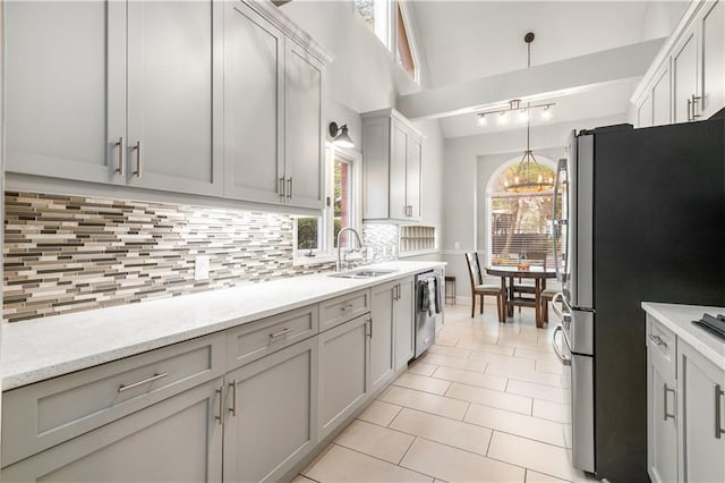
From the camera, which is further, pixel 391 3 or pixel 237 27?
pixel 391 3

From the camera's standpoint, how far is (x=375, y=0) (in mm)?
4434

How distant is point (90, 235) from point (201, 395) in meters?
0.85

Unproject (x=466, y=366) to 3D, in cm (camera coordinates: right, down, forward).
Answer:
(101, 122, 340)

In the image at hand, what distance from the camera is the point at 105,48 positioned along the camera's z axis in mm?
1244

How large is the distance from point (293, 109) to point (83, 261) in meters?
1.39

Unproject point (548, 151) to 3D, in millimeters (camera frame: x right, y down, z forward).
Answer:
(3236, -1564, 6047)

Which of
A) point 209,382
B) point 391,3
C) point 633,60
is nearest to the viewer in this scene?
point 209,382

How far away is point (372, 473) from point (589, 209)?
184 centimetres

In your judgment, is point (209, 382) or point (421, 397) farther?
point (421, 397)

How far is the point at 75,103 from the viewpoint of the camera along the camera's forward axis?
1.17m

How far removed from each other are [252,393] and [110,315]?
66 centimetres

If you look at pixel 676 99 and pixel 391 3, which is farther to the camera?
pixel 391 3

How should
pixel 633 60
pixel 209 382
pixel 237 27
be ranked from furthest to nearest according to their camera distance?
1. pixel 633 60
2. pixel 237 27
3. pixel 209 382

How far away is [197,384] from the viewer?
125 cm

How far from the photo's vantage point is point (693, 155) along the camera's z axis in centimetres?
170

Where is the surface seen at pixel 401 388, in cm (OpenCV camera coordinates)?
(33, 123, 293)

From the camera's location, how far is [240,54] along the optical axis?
1.81 meters

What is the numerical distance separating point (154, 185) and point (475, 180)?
602 centimetres

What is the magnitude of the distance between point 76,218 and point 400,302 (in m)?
2.29

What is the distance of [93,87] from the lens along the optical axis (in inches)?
47.8

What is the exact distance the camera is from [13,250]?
50.4 inches

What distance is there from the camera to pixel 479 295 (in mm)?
5875
